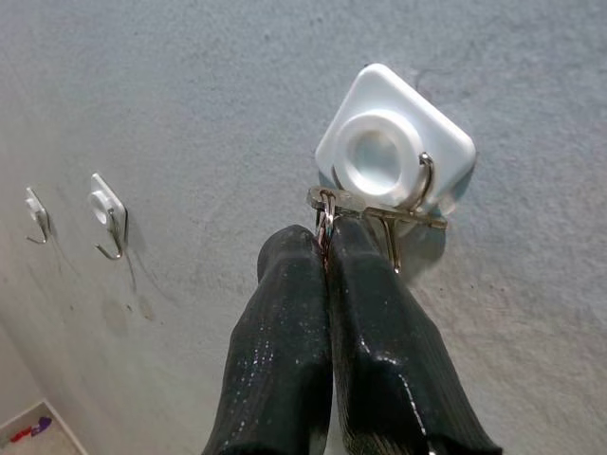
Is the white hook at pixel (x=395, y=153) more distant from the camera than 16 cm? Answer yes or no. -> No
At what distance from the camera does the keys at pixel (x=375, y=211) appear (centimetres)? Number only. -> 11.8
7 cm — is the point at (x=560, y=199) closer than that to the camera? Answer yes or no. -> No
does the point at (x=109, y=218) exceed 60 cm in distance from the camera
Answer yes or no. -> No
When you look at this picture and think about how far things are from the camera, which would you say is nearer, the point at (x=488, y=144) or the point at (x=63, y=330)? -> point at (x=488, y=144)
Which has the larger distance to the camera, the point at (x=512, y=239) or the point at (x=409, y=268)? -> point at (x=409, y=268)
